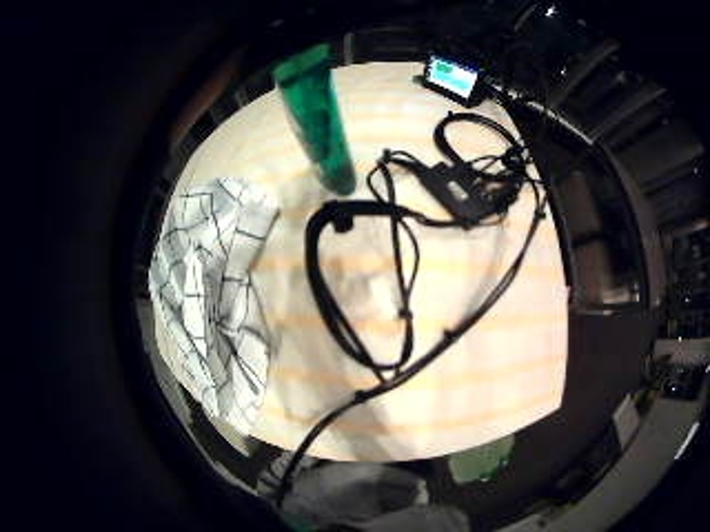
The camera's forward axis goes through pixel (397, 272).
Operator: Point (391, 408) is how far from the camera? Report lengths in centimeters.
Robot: Looks like 15.9 cm.
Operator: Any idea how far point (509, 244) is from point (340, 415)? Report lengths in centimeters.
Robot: The distance is about 30.0 cm.
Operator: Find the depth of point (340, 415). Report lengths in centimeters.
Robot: The depth is 15.5 cm.
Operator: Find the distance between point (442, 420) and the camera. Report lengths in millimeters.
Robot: 156 mm from the camera.
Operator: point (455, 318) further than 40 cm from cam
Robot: No.
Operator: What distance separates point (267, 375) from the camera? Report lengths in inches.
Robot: I'd say 6.1 in.
